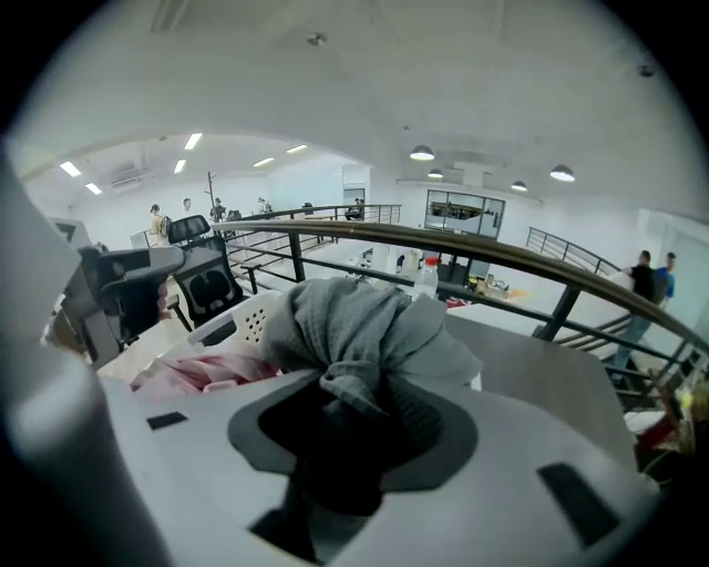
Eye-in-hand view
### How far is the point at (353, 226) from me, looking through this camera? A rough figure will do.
Around 73 centimetres

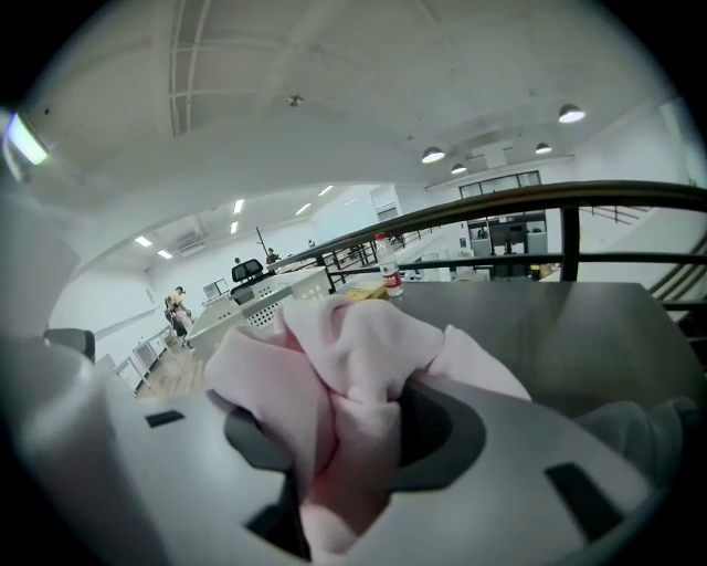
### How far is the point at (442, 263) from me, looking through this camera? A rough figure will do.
Around 69 centimetres

